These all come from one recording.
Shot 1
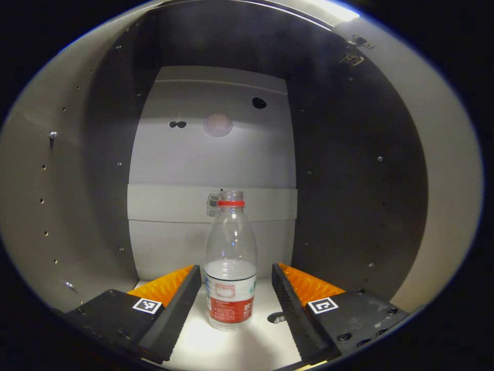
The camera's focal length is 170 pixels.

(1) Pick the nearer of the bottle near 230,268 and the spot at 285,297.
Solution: spot at 285,297
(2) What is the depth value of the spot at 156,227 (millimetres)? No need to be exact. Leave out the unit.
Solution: 261
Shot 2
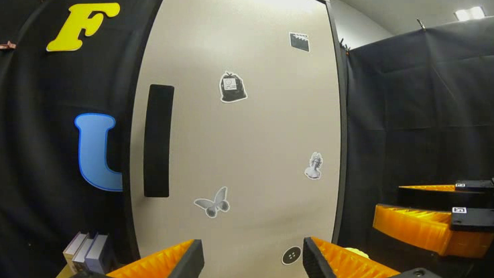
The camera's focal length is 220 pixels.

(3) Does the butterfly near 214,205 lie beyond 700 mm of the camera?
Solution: No.
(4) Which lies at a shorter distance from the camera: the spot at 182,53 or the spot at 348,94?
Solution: spot at 182,53
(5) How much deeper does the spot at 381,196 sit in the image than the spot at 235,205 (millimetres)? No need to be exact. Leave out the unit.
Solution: 660
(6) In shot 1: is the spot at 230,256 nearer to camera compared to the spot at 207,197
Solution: Yes.
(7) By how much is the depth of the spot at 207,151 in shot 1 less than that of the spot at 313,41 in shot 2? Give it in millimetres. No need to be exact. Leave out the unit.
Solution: 101
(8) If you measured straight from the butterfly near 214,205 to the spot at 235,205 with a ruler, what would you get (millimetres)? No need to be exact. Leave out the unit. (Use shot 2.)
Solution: 34
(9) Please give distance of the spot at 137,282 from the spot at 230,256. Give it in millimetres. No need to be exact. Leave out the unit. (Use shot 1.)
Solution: 263
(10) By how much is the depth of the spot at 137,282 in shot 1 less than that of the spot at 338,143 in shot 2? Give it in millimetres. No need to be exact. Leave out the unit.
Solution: 178
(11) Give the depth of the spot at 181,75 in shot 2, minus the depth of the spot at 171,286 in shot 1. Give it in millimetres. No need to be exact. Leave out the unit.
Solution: 217
